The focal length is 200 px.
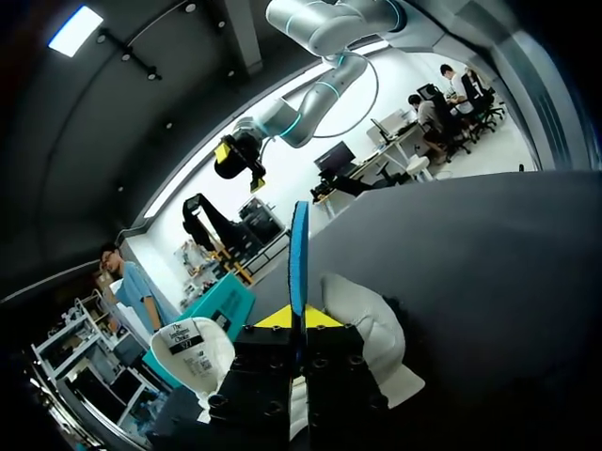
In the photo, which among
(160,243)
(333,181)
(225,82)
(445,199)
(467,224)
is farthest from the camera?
(160,243)

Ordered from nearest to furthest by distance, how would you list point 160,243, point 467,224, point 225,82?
point 467,224, point 225,82, point 160,243

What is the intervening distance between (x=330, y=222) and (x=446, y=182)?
0.615 m

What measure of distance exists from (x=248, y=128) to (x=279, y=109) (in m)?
0.110

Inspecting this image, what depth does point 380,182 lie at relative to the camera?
2.301 m

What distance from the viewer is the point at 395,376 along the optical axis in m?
0.109

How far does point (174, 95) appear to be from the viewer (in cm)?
196.6

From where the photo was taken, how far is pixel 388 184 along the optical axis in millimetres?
2094

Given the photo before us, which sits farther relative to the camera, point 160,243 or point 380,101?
point 160,243

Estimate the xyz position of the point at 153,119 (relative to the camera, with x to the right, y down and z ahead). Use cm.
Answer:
(-220.1, -167.0, 204.7)

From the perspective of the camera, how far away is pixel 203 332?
0.153m

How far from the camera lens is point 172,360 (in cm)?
12.3

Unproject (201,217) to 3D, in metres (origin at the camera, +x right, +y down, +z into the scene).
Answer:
(-1.271, -0.165, 2.366)

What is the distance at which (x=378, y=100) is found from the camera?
9.687 ft

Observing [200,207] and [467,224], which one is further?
[200,207]

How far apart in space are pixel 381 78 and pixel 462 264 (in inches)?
172.31

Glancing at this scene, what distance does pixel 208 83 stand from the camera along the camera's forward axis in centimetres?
225.0

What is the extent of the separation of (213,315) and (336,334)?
472mm

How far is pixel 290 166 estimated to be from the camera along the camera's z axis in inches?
119.77

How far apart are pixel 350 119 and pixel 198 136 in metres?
2.541

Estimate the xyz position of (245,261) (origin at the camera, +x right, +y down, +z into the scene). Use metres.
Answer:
(-0.762, 0.448, 2.737)

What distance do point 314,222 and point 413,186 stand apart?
266.7 cm

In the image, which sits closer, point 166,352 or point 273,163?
point 166,352
